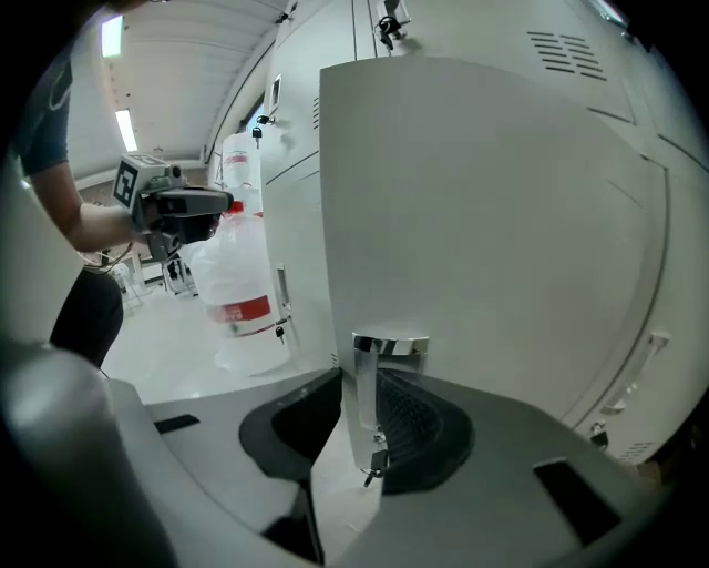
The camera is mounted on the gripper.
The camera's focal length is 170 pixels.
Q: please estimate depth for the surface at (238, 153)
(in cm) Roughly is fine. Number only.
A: 101
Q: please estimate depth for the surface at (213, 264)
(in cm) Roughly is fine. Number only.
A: 33
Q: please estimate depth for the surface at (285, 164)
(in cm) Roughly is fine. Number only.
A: 25
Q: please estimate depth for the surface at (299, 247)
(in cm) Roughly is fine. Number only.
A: 28
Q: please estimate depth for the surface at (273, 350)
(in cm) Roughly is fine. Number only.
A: 43
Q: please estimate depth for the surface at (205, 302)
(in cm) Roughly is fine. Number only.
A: 35
